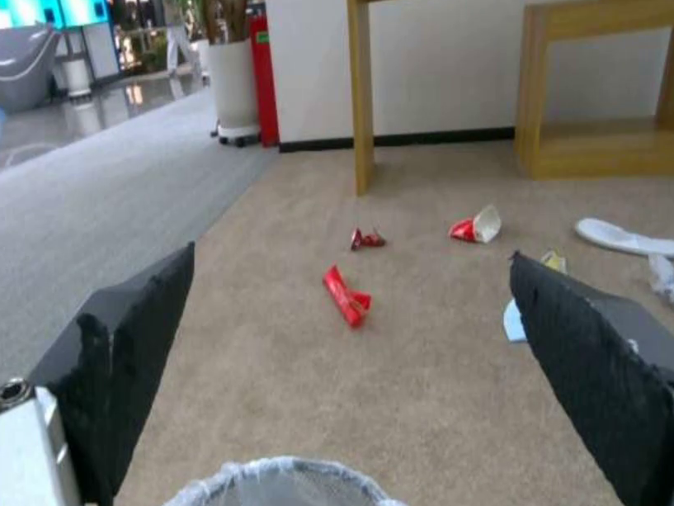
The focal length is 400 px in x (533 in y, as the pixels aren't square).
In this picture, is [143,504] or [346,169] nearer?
[143,504]

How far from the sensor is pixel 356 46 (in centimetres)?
146.9

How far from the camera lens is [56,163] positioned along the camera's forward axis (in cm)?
277.7

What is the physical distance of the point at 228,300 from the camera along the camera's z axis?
1.122 m

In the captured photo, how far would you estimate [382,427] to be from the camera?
0.730 metres

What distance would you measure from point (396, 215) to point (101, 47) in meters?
7.238

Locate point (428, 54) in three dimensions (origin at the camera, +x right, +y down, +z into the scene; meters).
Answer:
(0.446, -0.725, 1.996)

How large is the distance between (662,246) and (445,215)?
0.583m

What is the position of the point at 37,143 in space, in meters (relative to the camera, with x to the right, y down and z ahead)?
(-2.716, -0.748, 3.544)

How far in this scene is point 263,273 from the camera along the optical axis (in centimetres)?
122.1

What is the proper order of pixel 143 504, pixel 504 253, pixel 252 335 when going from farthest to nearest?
1. pixel 504 253
2. pixel 252 335
3. pixel 143 504

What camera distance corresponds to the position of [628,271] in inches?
40.48

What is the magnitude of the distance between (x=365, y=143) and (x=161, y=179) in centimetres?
118.1

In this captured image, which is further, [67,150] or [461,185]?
[67,150]

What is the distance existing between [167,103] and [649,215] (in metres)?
4.490

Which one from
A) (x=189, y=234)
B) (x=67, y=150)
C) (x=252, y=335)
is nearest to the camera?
(x=252, y=335)

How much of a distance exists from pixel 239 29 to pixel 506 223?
1.857 metres

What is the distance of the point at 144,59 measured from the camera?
6.795m

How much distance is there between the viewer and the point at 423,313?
3.218 ft

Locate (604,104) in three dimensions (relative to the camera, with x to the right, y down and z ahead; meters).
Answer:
(1.226, -0.510, 1.894)

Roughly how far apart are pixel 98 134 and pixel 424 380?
11.919ft

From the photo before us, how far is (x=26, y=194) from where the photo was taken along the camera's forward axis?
2.250 meters

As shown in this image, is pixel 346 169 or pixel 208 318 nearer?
pixel 208 318
